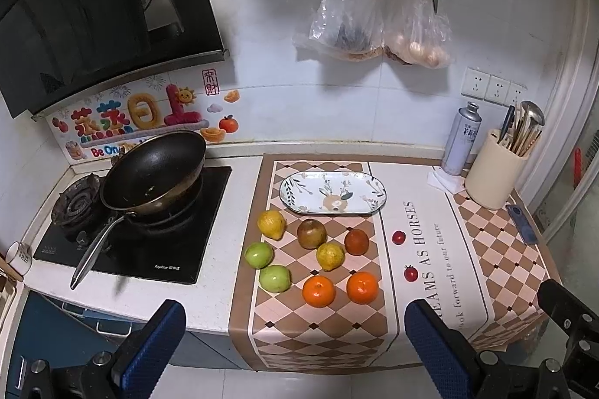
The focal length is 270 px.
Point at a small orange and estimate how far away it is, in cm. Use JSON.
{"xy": [317, 289], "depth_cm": 47.8}
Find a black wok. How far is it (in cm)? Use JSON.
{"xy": [154, 174], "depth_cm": 69.4}
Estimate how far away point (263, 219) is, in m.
0.58
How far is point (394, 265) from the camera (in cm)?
55.1
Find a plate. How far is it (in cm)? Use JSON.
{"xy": [305, 192], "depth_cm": 69.9}
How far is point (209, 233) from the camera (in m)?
0.63
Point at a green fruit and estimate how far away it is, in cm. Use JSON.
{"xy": [260, 254], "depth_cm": 53.9}
